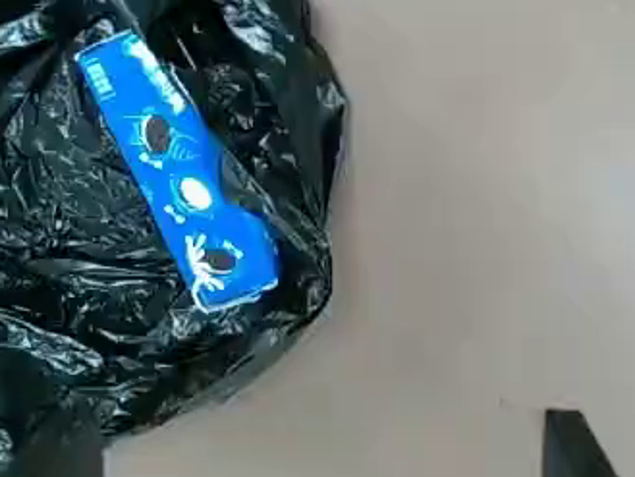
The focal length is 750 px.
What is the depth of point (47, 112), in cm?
49.0
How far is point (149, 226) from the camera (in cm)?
50.9
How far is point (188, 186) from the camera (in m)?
0.45
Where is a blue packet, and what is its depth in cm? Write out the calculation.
Position in the image: (219, 242)
Opposite edges: (116, 36), (248, 300)
Apparent size = sqrt((248 - 116)^2 + (300 - 36)^2) = 295 px
True size ≈ 17.6 cm
Depth = focal length * true size / apparent size = 750 * 17.6 / 295 = 44.7 cm
